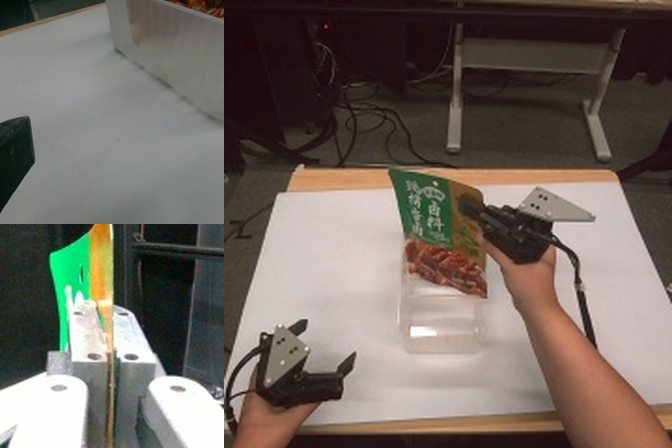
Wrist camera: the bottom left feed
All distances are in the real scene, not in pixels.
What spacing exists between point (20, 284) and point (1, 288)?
78mm

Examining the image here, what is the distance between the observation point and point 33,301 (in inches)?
52.11

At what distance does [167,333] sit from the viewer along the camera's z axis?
1.543 m

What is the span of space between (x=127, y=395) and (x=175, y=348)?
4.986ft

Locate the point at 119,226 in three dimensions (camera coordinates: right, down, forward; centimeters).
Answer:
(2.6, -42.7, 137.0)

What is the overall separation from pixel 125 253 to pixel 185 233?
273mm

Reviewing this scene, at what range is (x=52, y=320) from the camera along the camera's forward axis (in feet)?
4.632

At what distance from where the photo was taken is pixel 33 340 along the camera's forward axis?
137.0cm

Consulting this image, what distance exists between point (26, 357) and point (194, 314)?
812mm

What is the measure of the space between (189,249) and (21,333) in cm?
67.3

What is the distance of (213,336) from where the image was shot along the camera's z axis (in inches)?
66.62

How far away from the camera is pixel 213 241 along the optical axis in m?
1.522

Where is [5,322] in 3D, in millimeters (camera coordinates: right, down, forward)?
(-393, -51, 1266)

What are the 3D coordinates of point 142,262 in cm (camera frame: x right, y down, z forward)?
(11.6, -29.7, 143.2)

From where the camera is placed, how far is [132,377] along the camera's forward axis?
83mm

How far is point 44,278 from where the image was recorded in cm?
133.3

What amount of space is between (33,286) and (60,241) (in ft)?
0.681

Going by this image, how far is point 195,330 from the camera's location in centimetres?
173.2
